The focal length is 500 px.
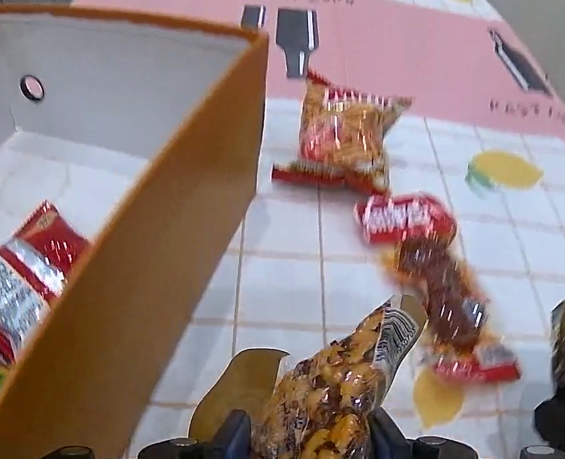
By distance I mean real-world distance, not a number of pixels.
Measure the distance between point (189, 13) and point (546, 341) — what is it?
1.599ft

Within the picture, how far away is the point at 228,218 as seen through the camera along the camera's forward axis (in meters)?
0.28

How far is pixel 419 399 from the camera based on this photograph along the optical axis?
0.794ft

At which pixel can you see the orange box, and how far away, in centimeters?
[150, 285], 19.5 centimeters

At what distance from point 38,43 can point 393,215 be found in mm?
265

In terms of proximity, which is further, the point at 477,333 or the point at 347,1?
the point at 347,1

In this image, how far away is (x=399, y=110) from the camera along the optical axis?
340 mm

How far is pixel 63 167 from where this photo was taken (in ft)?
1.09

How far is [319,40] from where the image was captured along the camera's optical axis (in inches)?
19.67

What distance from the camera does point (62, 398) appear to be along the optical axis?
0.466ft

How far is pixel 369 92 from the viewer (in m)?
0.44

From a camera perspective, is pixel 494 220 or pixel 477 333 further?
pixel 494 220

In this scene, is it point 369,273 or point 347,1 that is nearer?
point 369,273

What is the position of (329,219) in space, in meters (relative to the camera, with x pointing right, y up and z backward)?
(0.031, 0.007, -0.323)

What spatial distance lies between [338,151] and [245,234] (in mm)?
80

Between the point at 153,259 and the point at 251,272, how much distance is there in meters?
0.10

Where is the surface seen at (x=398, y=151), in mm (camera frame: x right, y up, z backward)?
(90, 62, -381)

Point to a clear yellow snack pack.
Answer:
[317,425]

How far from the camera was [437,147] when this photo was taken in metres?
0.39
